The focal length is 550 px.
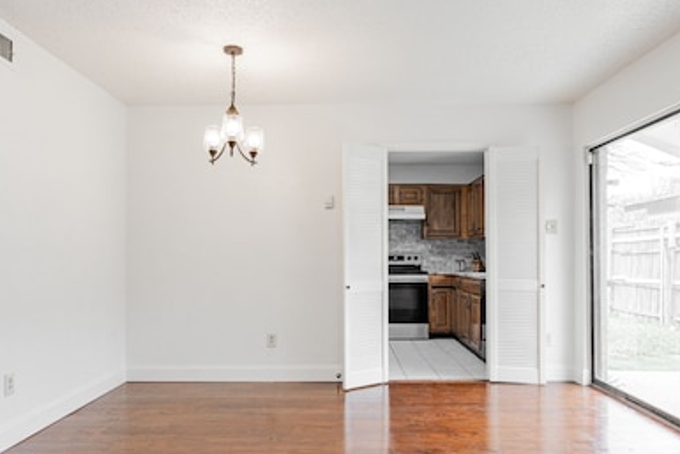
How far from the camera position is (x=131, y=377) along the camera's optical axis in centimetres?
492

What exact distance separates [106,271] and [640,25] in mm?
4245

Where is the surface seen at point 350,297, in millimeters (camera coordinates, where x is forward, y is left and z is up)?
(4699, -91, -610)

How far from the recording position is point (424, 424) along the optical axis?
11.9 ft

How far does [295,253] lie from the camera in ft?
16.3

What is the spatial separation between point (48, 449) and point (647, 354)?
4083 mm

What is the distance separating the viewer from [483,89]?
4.60 metres

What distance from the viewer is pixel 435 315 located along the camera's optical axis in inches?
290

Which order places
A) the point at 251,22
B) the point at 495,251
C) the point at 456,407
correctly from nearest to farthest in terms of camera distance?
the point at 251,22, the point at 456,407, the point at 495,251

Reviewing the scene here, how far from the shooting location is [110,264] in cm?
467

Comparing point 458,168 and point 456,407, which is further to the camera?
point 458,168

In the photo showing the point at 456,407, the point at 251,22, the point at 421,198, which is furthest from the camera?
the point at 421,198

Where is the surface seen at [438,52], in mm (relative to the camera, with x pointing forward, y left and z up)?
(3773, -668, 1173)

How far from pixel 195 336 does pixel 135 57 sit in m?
2.41

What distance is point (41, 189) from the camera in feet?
12.0

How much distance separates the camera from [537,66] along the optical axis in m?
4.05

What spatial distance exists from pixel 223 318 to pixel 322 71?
2323 mm

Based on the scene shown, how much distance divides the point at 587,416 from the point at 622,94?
2.37m

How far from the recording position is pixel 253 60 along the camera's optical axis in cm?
391

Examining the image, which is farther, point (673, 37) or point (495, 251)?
point (495, 251)

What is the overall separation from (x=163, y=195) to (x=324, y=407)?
7.86ft

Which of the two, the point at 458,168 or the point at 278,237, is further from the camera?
the point at 458,168

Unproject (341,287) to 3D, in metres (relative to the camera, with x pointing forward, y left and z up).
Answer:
(4.95, -0.02, -0.55)
